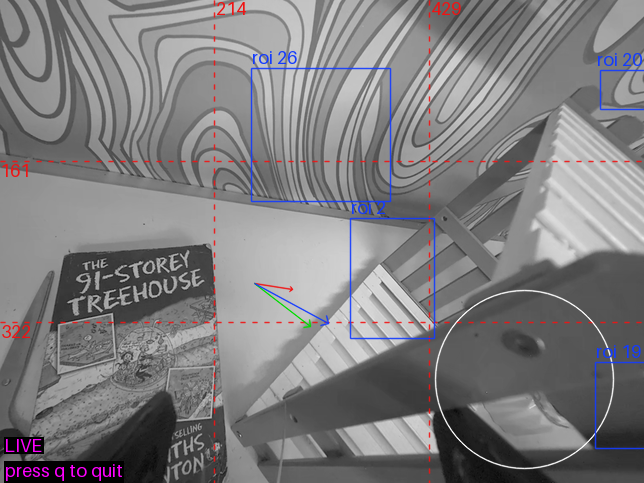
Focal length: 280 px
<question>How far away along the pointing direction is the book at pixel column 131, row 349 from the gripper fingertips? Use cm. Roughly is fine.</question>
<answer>12 centimeters</answer>
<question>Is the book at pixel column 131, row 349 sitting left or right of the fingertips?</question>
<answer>left</answer>
